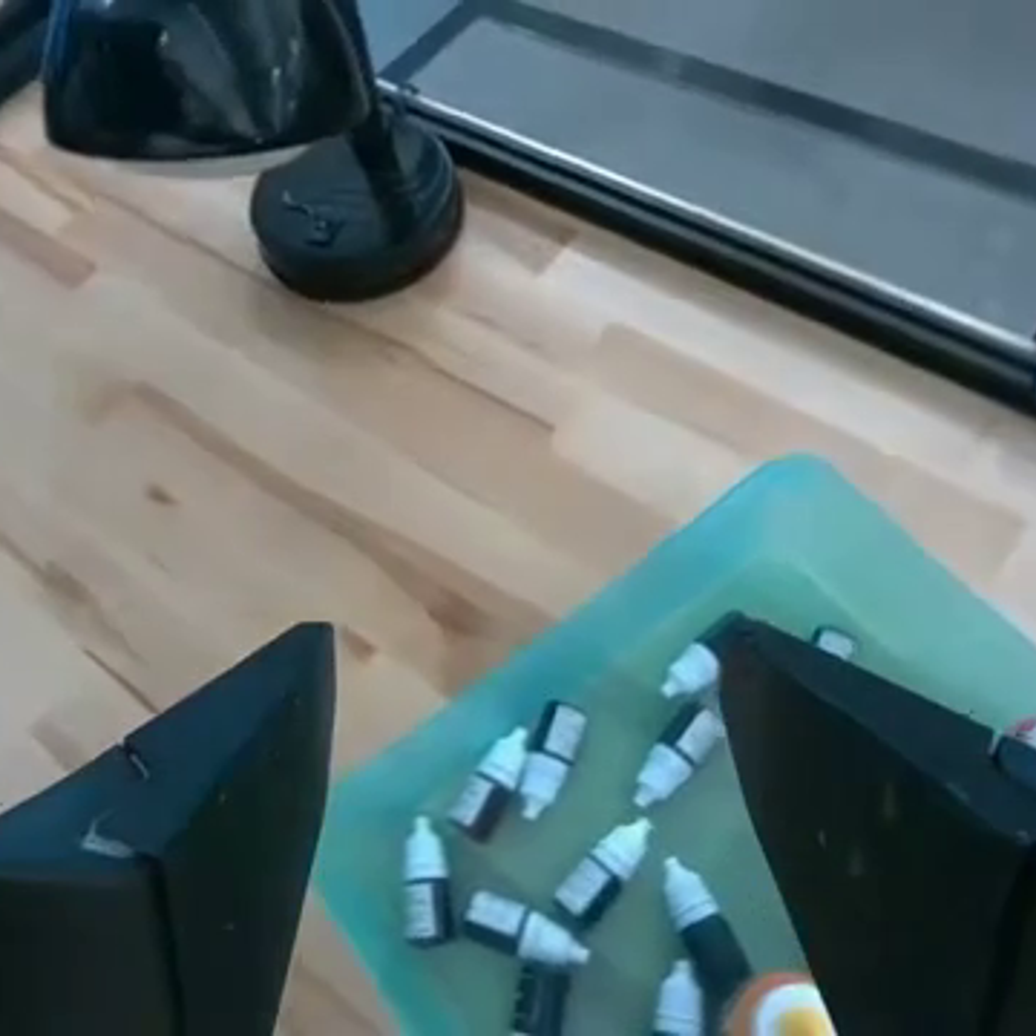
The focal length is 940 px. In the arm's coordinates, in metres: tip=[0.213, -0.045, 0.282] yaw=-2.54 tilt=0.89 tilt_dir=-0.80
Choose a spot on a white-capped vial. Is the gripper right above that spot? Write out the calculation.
White-capped vial: pixel (588, 890)
Where the gripper would land: (638, 931)
Offset right in the image ≈ -0.018 m
Offset up in the image ≈ 0.015 m
Image right, in the arm's axes = (cos(yaw), sin(yaw)) = (cos(-2.54), sin(-2.54)) = (-0.824, -0.566)
Image up, in the arm's axes = (-sin(yaw), cos(yaw)) = (0.566, -0.824)
Move = offset right × image right + offset up × image up = -0.018 × (-0.824, -0.566) + 0.015 × (0.566, -0.824) = (0.023, -0.002) m
Target = tip + move = (0.213, -0.045) + (0.023, -0.002) = (0.236, -0.047) m
Distance to move = √(0.023² + (-0.002)²) = 0.023 m
Lined up (within 0.02 m)? 0.023 ≥ 0.02, so no
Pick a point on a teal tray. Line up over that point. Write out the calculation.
Teal tray: pixel (792, 556)
Where the gripper would land: (638, 931)
Offset right in the image ≈ 0.084 m
Offset up in the image ≈ 0.157 m
Image right, in the arm's axes = (cos(yaw), sin(yaw)) = (cos(-2.54), sin(-2.54)) = (-0.824, -0.566)
Image up, in the arm's axes = (-sin(yaw), cos(yaw)) = (0.566, -0.824)
Move = offset right × image right + offset up × image up = 0.084 × (-0.824, -0.566) + 0.157 × (0.566, -0.824) = (0.020, -0.177) m
Target = tip + move = (0.213, -0.045) + (0.020, -0.177) = (0.233, -0.222) m
Distance to move = √(0.020² + (-0.177)²) = 0.178 m
Lined up already (within 0.02 m)? 0.178 ≥ 0.02, so no
